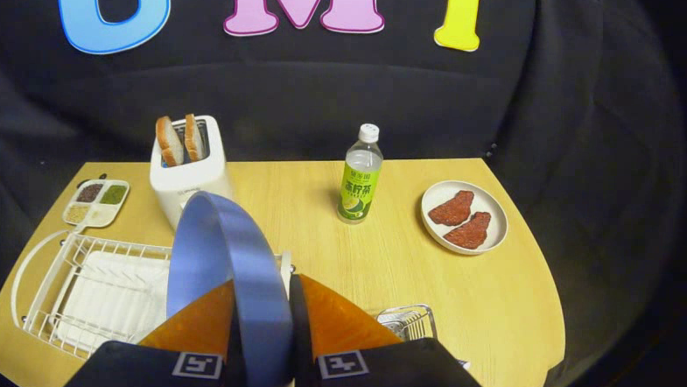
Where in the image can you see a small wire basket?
(407,320)

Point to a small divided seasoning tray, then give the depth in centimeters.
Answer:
[98, 203], 44.7 centimeters

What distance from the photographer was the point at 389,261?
1.581 feet

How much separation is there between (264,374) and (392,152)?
0.783 metres

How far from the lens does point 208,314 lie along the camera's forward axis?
9.7cm

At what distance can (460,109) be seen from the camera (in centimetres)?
77.0

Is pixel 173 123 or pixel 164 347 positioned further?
pixel 173 123

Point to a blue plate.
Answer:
[222,256]

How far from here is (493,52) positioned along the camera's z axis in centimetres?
64.9

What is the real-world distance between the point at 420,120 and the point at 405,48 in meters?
0.235

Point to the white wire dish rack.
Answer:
[91,291]

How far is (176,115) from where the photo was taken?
0.573m

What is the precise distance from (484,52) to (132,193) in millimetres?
992

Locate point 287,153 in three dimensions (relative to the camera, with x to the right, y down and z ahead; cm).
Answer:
(-14.4, -11.8, 72.9)

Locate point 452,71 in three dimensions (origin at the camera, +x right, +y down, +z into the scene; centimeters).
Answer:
(30.9, -35.3, 66.4)

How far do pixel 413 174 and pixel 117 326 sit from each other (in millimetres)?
680

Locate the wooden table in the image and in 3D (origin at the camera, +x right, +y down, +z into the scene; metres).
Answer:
[495, 304], at (0.288, 0.230, 0.428)

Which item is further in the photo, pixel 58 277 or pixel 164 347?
pixel 58 277

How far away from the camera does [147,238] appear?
433 mm

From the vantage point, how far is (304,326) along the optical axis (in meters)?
0.099

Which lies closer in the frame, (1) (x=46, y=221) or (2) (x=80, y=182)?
(1) (x=46, y=221)

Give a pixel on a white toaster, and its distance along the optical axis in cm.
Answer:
[184, 172], 36.2 cm

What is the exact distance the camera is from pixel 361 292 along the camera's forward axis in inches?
16.92
